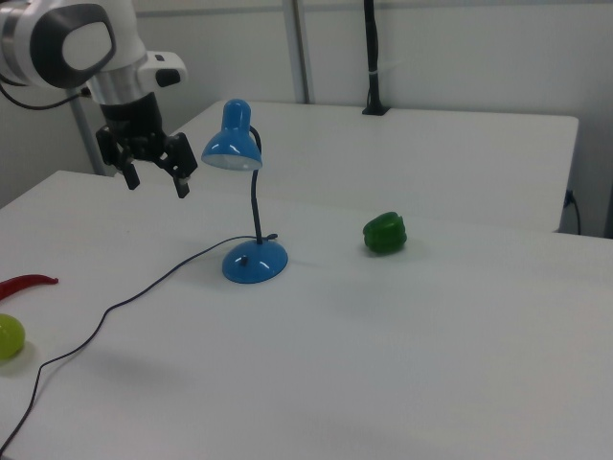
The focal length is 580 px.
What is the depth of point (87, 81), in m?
0.759
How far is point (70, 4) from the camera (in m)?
0.656
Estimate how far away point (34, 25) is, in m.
0.627
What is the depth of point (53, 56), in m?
0.638
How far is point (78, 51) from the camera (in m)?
0.656
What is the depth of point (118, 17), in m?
0.711
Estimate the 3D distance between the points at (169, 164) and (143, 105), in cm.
9.6
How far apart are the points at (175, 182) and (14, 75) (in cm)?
26.5
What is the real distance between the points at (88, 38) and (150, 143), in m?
0.194
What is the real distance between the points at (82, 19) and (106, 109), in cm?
15.4
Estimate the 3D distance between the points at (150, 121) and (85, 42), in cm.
16.2
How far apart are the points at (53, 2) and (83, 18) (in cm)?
3.5
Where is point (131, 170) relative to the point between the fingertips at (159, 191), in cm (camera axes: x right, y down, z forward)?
-4.3, -3.3, -0.2
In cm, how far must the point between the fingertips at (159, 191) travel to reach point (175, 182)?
5.7
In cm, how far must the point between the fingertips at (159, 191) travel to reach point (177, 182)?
5.9
